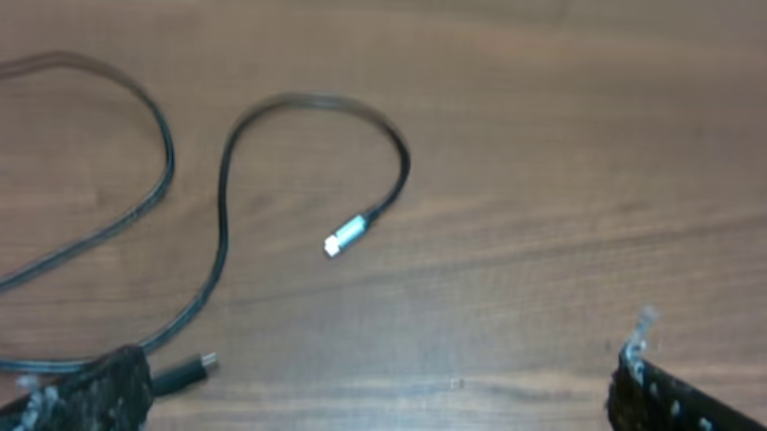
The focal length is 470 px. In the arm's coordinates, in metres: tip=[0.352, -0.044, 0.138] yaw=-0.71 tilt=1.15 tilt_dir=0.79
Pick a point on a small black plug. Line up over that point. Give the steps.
Small black plug: at (184, 373)
Going straight down, the gripper lands: below the picture
Error right in the picture ≈ -0.074 m
Error up in the picture ≈ 0.046 m
Picture right, in the arm's axes = (cos(yaw), sin(yaw)) = (cos(-0.71), sin(-0.71)) = (0.758, -0.652)
Picture up, in the arm's axes = (-sin(yaw), cos(yaw)) = (0.652, 0.758)
Move = error right × picture right + error up × picture up = -0.074 × (0.758, -0.652) + 0.046 × (0.652, 0.758) = (-0.026, 0.083) m
Goal = tip + move = (0.352, -0.044) + (-0.026, 0.083) = (0.326, 0.039) m
Distance to move = √((-0.026)² + 0.083²) = 0.087 m
Lined up already (within 0.02 m)? 0.087 ≥ 0.02, so no
